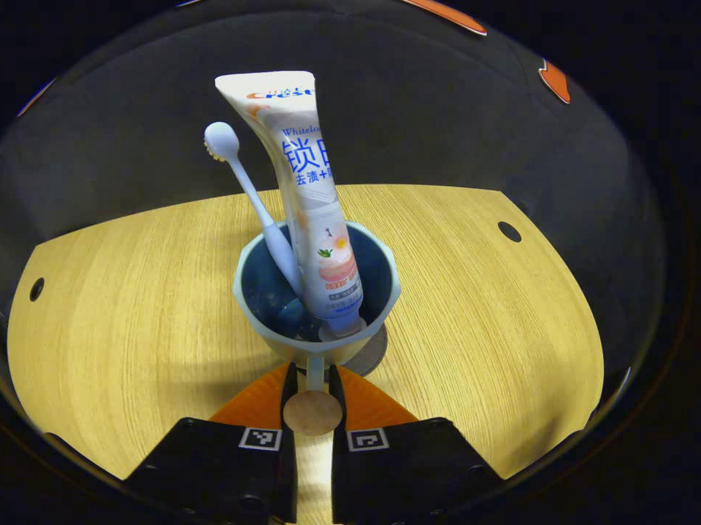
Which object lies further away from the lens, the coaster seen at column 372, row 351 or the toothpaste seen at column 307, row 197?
My answer is the coaster.
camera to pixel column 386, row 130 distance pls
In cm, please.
Approximately 27.6 centimeters.
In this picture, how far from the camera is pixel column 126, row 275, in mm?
Around 186 millimeters.
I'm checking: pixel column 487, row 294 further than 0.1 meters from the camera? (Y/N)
Y
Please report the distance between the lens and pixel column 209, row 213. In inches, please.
Roughly 10.7 inches from the viewpoint.
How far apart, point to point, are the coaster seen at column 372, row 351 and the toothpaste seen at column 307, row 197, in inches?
Roughly 6.5 inches in a straight line.
